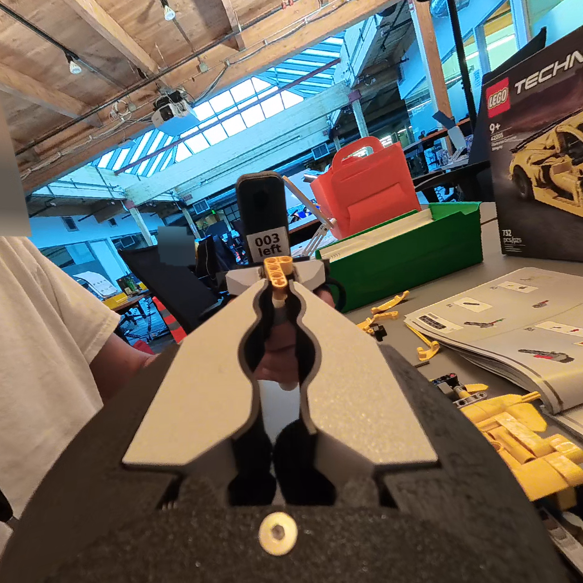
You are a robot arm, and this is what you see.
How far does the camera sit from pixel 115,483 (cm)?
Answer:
5.6 centimetres
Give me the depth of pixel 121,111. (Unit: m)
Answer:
4.784 metres
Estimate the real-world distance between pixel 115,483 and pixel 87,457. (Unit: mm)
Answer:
10 millimetres
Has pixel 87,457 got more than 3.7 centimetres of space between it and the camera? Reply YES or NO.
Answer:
YES
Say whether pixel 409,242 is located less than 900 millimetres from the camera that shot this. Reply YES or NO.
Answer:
YES
